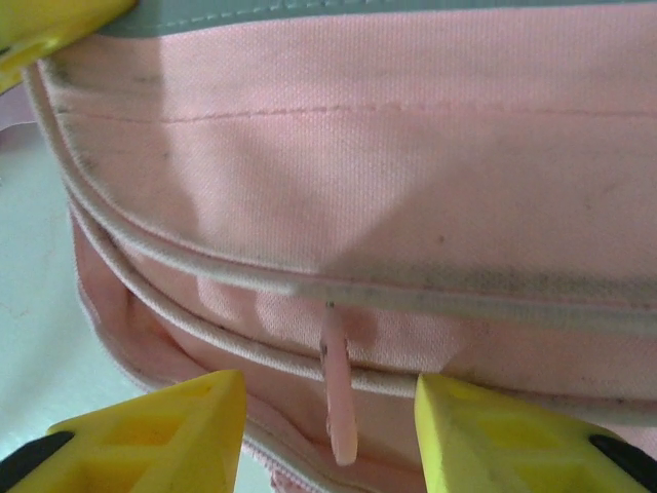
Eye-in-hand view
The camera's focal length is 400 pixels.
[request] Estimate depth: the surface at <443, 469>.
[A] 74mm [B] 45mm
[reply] [A] 74mm
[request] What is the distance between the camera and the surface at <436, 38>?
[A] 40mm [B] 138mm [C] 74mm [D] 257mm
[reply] [C] 74mm
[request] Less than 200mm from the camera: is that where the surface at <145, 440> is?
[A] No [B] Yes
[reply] [B] Yes
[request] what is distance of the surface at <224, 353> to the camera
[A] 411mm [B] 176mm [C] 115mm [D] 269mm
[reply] [C] 115mm
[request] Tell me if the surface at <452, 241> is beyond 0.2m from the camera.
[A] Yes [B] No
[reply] [B] No
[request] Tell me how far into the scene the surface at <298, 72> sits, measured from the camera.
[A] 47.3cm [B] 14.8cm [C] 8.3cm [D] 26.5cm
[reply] [C] 8.3cm
